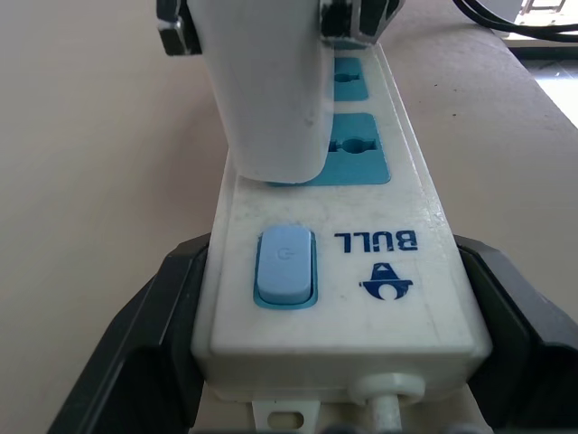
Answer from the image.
the pale blue switch - width (meters): 0.01
